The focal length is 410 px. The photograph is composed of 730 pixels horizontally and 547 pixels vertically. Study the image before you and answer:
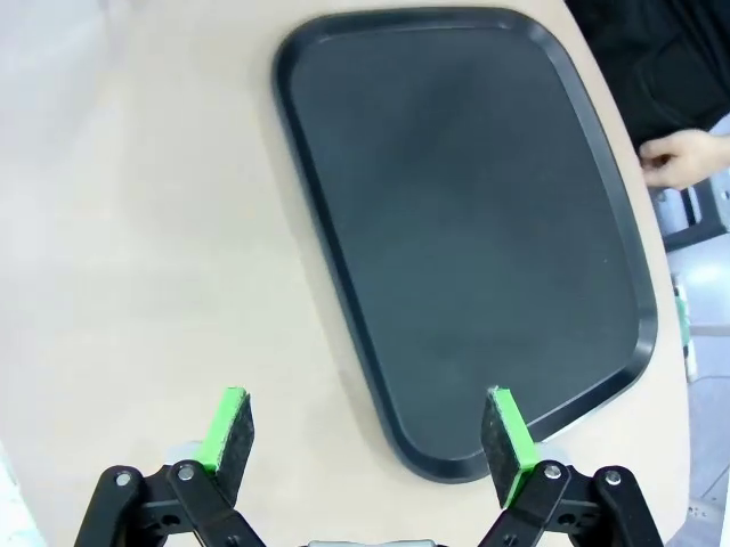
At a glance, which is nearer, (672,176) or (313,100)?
(313,100)

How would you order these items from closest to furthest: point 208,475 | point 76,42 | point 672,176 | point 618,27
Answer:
point 208,475
point 76,42
point 618,27
point 672,176

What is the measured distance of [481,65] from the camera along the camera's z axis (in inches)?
11.51

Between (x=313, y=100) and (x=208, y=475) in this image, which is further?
(x=313, y=100)

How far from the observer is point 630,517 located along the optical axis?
68mm

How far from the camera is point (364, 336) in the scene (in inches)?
10.02

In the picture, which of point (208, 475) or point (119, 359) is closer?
point (208, 475)

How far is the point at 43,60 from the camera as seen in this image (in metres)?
0.216

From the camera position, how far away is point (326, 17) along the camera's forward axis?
254 millimetres

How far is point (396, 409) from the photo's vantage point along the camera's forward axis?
257mm

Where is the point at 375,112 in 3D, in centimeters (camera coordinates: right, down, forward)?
(0.6, -11.9, 26.9)

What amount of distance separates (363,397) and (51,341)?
0.213 meters

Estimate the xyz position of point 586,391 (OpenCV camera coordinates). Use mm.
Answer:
(178, 88, 293)

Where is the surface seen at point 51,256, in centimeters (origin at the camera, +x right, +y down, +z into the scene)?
(-20.9, -1.7, 21.6)

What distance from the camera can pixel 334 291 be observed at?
0.258m

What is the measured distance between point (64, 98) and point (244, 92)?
142mm

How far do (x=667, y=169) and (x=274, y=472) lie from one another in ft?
1.673

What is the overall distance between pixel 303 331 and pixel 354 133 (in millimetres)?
134

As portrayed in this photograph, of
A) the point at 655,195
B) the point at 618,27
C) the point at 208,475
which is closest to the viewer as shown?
the point at 208,475

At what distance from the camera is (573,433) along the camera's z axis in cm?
29.4

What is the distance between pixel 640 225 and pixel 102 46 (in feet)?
1.590

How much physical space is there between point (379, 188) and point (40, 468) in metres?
0.315

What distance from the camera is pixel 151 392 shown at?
228 millimetres
